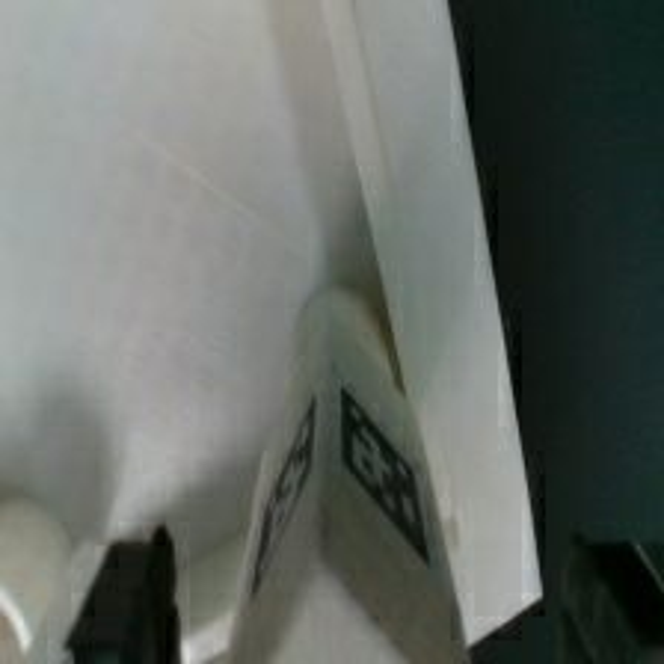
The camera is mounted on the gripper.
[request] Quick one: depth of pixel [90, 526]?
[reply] I'd say 163 millimetres.
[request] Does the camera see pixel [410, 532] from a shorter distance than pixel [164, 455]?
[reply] Yes
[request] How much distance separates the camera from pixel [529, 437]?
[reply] The depth is 161 millimetres.
